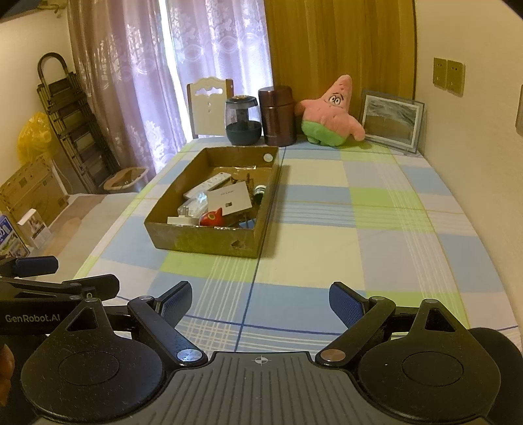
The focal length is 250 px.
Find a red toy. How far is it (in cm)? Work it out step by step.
Pixel: (211, 217)
Edge pixels: (199, 221), (222, 216)
Apparent size = √((222 − 199)² + (221 − 216)²) = 24 px
Real size ≈ 4.1 cm
Distance from the camera = focal length × real size ÷ apparent size = 250 × 4.1 ÷ 24 = 42.7 cm
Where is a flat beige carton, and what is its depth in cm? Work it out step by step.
Pixel: (230, 198)
Edge pixels: (206, 205), (248, 193)
Apparent size = √((248 − 206)² + (205 − 193)²) = 44 px
Real size ≈ 8.8 cm
Distance from the camera = focal length × real size ÷ apparent size = 250 × 8.8 ÷ 44 = 50.0 cm
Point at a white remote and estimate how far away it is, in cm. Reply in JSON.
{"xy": [209, 183], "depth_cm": 58.9}
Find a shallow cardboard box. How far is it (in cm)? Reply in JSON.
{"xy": [203, 239], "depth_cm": 40.7}
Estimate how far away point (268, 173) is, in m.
0.63
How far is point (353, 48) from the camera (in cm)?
59.2
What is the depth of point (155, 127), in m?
1.75
